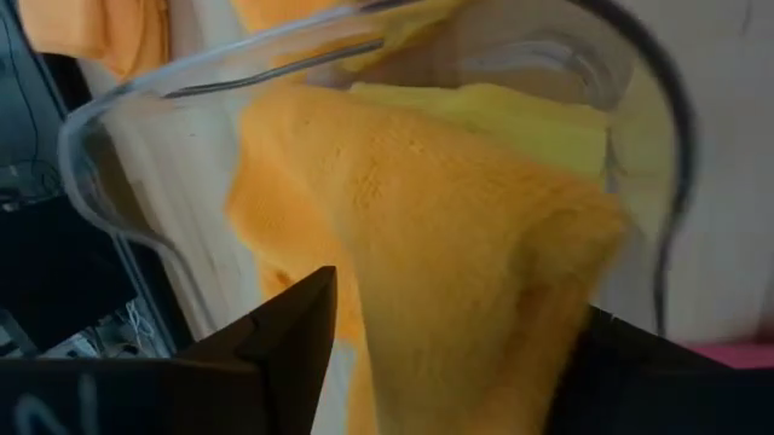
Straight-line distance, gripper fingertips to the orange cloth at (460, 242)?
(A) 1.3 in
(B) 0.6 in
A
